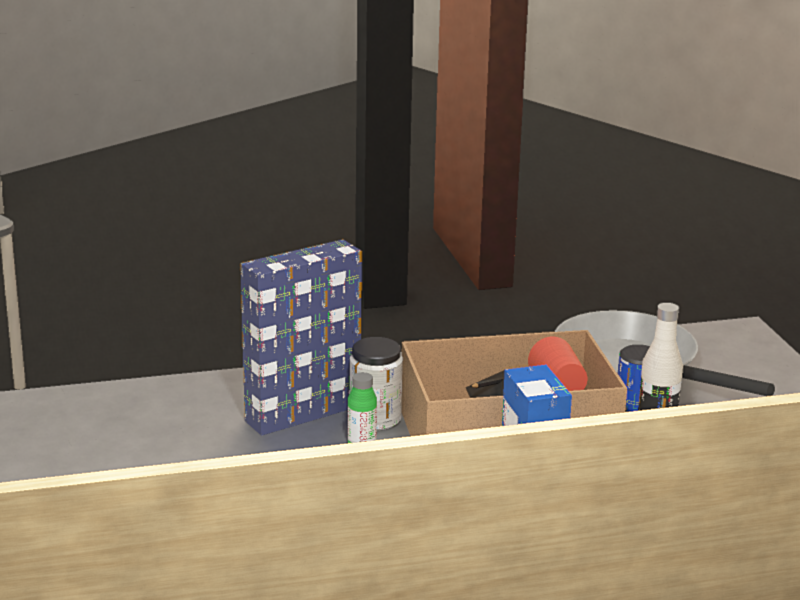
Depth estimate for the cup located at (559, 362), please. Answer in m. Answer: ~2.33 metres
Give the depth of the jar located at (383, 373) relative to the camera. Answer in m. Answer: ~2.35 metres
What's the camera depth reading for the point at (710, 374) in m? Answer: ~2.48 metres
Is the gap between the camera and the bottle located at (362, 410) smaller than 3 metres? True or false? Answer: true
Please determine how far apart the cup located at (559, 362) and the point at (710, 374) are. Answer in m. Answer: ~0.30 metres
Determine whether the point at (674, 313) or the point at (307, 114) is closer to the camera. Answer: the point at (674, 313)
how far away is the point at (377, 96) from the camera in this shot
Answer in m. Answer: ~4.27 metres
